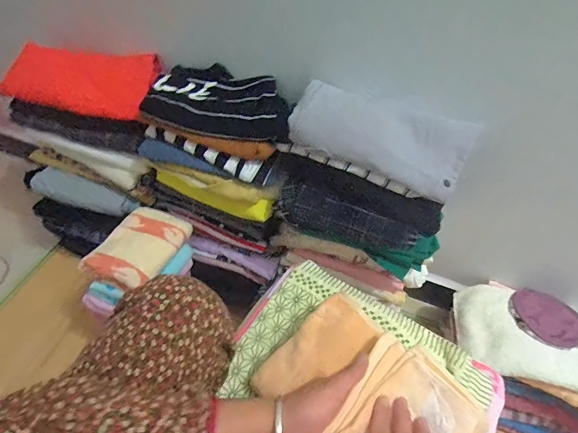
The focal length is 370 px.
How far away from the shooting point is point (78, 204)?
0.775m

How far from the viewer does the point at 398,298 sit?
74.1 centimetres

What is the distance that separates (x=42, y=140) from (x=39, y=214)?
198 mm

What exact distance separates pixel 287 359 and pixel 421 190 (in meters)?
0.313

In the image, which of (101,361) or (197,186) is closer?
(101,361)

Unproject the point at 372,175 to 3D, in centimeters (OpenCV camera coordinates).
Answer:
(12.9, -6.4, 56.6)

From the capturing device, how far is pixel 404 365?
417mm

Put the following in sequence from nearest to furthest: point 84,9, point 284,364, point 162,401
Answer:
point 162,401 < point 284,364 < point 84,9

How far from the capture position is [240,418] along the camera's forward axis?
336 mm

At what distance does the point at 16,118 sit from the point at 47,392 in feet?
2.028

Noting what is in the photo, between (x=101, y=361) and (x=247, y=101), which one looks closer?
(x=101, y=361)

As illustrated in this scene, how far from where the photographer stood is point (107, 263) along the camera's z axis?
619mm

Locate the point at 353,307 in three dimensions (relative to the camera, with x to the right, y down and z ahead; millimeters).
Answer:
(86, 121, 485)

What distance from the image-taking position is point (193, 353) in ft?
1.252

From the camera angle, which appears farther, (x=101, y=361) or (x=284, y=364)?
(x=284, y=364)

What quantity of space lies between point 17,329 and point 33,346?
53mm

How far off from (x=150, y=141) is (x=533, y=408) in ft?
2.968

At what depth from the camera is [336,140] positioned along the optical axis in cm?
56.0

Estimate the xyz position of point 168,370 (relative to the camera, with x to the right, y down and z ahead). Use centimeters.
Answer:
(-12.2, 15.6, 37.1)

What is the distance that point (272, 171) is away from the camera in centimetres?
62.0

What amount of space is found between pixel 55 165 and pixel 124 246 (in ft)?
0.820

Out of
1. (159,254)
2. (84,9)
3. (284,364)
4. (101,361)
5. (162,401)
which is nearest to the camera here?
(162,401)

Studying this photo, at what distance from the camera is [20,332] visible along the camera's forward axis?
83.2 centimetres
